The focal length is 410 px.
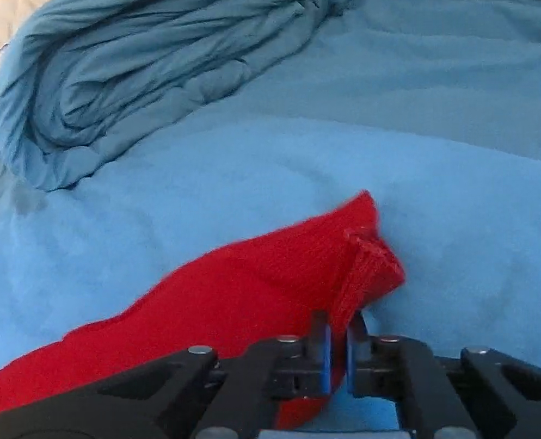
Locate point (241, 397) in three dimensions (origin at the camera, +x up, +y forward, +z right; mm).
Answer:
(-32, 69, -6)

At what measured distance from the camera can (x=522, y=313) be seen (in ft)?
0.35

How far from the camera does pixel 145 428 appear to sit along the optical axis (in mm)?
59

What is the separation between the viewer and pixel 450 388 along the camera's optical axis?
0.07 metres

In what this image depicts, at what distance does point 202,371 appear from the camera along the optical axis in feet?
0.27

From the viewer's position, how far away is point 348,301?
117 mm

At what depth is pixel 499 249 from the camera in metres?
0.12

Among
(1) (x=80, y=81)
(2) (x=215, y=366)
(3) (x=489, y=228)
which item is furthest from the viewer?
(1) (x=80, y=81)

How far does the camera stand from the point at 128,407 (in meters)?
0.06

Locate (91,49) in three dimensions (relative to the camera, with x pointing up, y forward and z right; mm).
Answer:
(154, 325, -169)

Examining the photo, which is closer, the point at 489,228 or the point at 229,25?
the point at 489,228

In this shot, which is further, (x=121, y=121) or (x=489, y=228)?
(x=121, y=121)

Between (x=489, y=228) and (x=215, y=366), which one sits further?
(x=489, y=228)

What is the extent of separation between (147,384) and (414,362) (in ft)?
0.19

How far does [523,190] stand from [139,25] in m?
0.34

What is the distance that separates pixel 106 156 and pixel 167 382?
315 mm

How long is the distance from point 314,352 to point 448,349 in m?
0.05

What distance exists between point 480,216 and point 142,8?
0.34m

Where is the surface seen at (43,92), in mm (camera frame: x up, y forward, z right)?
(114, 317, -211)

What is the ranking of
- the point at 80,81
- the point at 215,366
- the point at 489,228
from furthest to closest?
the point at 80,81, the point at 489,228, the point at 215,366

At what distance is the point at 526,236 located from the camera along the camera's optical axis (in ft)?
0.40

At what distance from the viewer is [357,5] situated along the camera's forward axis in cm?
38.4

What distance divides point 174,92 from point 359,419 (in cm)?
32.9
